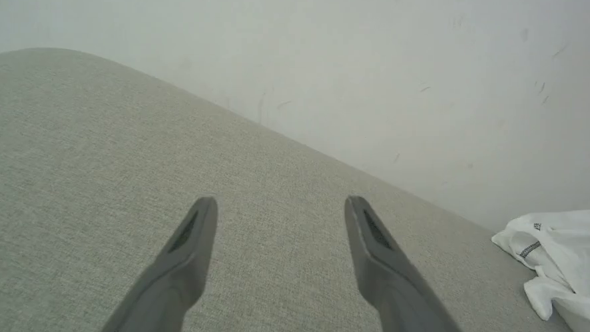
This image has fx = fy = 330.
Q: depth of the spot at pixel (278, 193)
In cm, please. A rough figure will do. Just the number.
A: 30
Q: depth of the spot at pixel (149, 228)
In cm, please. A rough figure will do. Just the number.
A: 21
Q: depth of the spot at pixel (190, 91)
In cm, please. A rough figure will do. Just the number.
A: 57
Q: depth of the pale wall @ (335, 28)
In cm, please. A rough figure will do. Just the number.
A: 50
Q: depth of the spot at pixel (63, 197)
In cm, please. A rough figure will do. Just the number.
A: 21
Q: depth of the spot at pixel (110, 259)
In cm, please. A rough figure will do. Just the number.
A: 19
